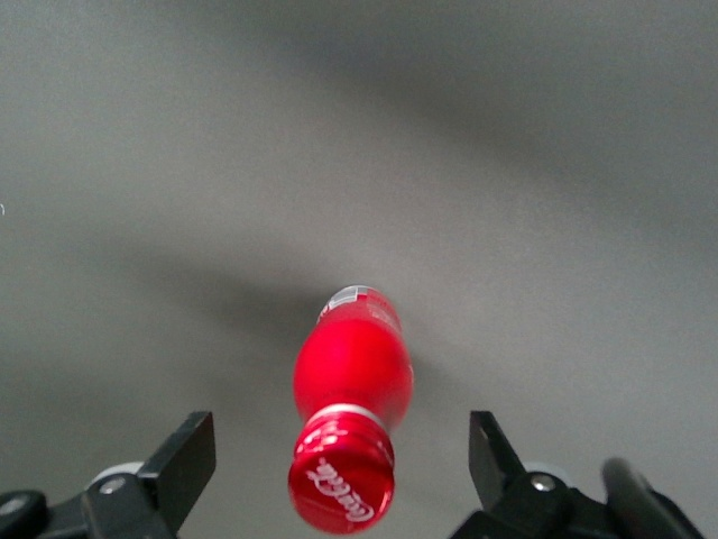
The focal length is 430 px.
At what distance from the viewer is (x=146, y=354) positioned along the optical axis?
0.929ft

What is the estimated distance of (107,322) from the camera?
28.2 centimetres

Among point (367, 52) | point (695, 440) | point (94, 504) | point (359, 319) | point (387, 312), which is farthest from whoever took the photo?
point (695, 440)

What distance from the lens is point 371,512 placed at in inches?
4.17

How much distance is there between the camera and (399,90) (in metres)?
0.268

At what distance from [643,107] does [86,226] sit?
36.2cm

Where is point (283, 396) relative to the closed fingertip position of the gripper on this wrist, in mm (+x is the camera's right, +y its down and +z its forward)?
(-44, 30, 130)

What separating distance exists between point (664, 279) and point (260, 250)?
10.33 inches

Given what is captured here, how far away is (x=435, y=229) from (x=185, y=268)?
0.163 meters

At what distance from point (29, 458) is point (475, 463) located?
1.030ft

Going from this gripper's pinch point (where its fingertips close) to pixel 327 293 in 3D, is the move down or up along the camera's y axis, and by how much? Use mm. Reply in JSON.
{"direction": "up", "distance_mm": 38}

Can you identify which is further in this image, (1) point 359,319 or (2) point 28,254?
(2) point 28,254

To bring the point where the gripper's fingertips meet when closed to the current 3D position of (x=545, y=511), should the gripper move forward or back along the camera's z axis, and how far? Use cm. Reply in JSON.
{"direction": "back", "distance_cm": 6.9}

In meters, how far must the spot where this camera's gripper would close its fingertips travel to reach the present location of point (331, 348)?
0.025

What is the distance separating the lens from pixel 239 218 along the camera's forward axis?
0.276 m

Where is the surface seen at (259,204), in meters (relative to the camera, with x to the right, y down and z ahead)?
(-0.066, -0.042, 0.275)

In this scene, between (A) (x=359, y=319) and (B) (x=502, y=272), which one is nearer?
(A) (x=359, y=319)

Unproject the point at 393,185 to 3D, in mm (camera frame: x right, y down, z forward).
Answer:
(18, -53, 274)

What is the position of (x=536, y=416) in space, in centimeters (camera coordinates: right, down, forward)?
(11.5, 9.7, 28.7)

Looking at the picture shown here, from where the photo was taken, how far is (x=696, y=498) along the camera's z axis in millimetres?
290

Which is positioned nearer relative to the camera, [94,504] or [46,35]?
[94,504]

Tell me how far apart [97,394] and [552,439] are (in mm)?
306

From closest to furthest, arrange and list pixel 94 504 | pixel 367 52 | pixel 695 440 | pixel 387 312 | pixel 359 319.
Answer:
pixel 94 504 → pixel 359 319 → pixel 387 312 → pixel 367 52 → pixel 695 440

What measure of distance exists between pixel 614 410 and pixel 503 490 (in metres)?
0.233

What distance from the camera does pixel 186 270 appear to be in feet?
0.914

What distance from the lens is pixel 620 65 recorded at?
26.6cm

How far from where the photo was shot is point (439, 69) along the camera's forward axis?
10.51 inches
